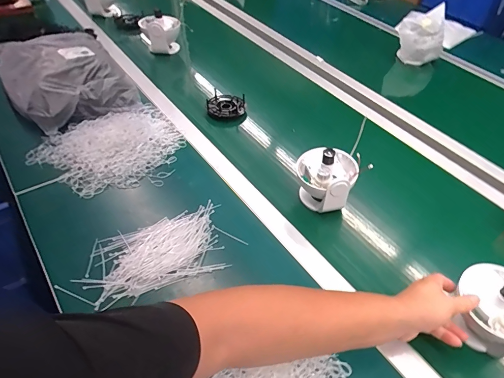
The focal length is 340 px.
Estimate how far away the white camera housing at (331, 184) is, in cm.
67.5
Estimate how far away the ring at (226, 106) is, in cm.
90.0
